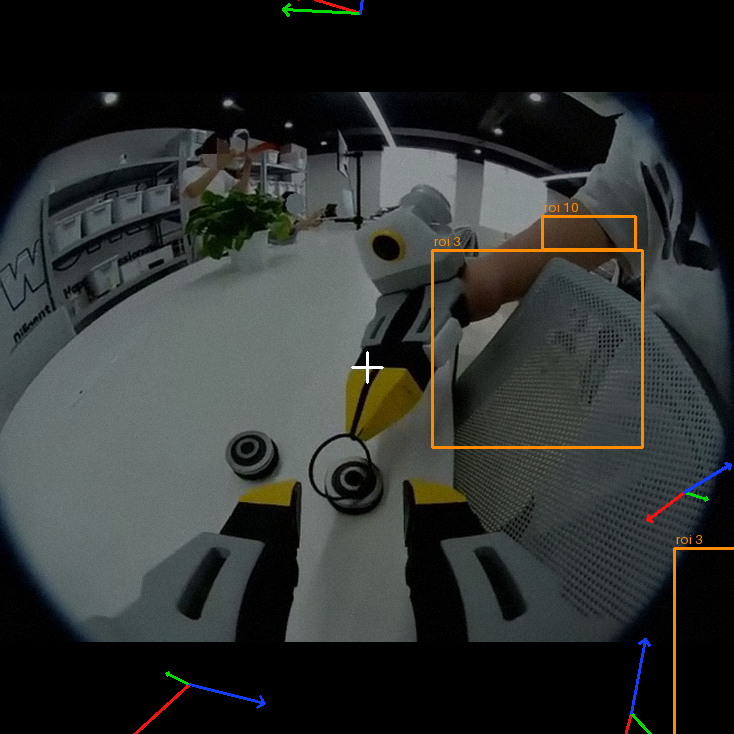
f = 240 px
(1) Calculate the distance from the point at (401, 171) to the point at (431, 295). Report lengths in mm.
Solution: 5546 millimeters
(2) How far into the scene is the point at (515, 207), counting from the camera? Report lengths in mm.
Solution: 3434 millimeters
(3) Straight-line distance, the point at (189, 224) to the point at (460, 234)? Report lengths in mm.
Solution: 1026 millimeters
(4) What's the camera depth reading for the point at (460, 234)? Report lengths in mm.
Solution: 857 millimeters
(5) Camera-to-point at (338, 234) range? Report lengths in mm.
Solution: 1369 millimeters
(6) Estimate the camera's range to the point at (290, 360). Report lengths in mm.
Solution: 300 millimeters
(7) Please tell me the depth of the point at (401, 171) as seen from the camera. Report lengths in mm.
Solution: 3780 millimeters
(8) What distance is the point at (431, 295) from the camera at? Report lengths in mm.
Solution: 171 millimeters
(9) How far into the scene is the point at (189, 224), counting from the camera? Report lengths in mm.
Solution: 515 millimeters
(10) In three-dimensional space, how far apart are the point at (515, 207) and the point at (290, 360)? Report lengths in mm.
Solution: 5679 millimeters
